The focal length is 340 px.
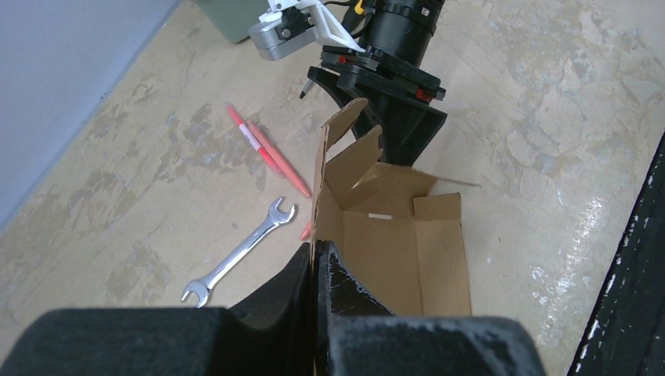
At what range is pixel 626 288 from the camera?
30.5 centimetres

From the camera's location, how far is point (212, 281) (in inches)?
15.52

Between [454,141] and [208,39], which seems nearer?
[454,141]

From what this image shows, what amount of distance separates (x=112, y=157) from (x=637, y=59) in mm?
689

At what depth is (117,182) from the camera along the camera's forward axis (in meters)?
0.477

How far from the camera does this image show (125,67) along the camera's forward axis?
21.86 inches

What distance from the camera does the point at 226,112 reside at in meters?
0.475

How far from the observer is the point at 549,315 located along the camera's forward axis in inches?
12.37

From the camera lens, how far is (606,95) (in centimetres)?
36.8

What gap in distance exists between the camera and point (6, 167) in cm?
49.8

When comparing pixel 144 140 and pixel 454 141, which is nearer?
pixel 454 141

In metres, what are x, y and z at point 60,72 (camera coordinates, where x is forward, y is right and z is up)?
(0.505, -0.420, 0.180)

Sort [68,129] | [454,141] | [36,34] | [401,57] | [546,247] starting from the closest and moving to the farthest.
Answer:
[401,57]
[546,247]
[454,141]
[36,34]
[68,129]

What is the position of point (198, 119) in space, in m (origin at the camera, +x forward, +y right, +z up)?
(0.482, -0.200, 0.103)

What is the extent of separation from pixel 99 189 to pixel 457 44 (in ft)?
1.749

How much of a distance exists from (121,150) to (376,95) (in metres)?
0.425

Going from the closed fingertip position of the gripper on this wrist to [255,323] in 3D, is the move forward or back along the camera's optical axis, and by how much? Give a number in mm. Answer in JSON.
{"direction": "back", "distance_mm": 82}

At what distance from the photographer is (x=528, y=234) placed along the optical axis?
1.117ft

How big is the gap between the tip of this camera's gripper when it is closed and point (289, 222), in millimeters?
257

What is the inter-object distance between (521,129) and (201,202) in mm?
397

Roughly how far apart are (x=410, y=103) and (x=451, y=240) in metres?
0.151

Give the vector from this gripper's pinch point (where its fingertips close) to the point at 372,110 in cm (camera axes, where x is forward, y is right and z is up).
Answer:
(11.0, 3.4, 8.6)

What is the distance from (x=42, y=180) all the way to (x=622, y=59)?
2.620 feet

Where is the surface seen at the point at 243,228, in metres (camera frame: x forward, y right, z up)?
(0.411, -0.115, -0.046)

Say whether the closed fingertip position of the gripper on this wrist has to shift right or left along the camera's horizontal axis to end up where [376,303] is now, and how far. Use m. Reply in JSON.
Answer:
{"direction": "right", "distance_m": 0.017}

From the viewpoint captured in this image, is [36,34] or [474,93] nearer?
[474,93]

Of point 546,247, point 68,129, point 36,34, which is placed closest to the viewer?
point 546,247
